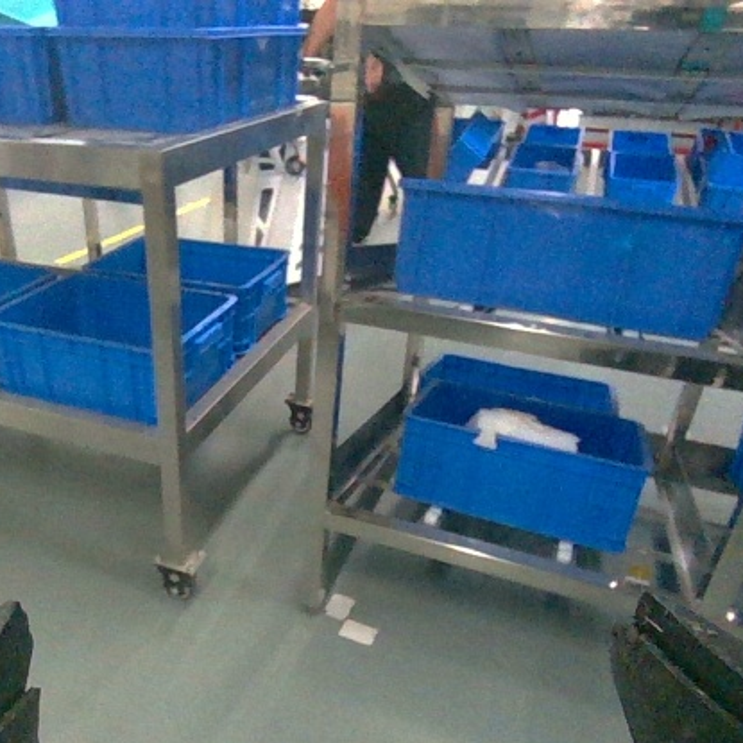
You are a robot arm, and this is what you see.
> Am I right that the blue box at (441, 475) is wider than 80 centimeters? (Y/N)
N
